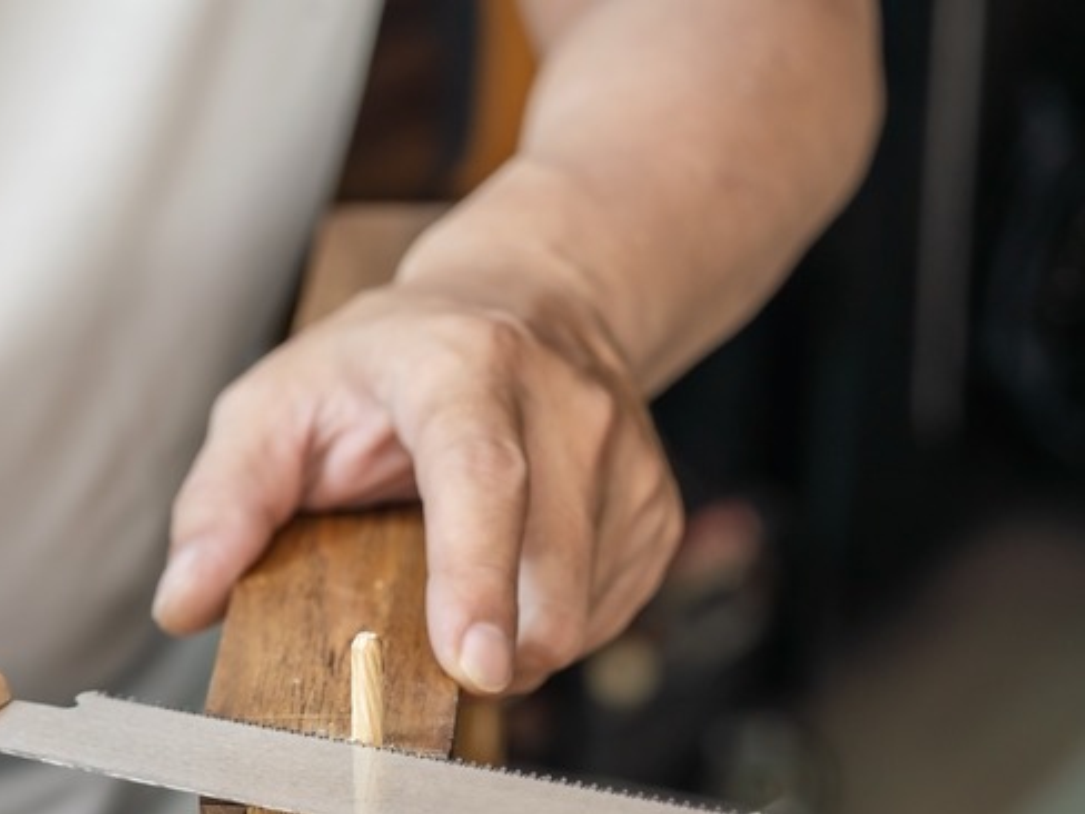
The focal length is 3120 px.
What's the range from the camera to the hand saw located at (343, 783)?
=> ~674 mm
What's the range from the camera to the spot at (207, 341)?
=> ~933 mm
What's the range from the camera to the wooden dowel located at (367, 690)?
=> ~693 mm
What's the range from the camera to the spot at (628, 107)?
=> ~922 mm
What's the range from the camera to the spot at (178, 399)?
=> ~930 mm
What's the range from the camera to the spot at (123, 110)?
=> ~878 mm
